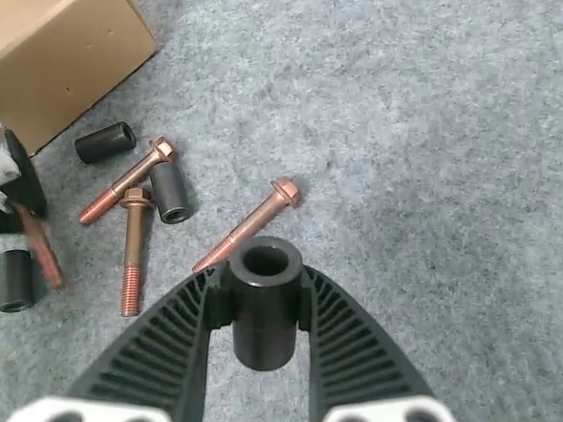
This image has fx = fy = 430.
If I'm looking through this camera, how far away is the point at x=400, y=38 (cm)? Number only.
27.6

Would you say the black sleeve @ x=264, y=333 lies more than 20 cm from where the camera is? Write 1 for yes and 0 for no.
0

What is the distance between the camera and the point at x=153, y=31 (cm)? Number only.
32.8

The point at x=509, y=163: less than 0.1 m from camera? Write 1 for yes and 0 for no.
0

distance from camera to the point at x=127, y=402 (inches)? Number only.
3.1

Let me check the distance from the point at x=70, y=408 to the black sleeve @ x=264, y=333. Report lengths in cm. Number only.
5.7

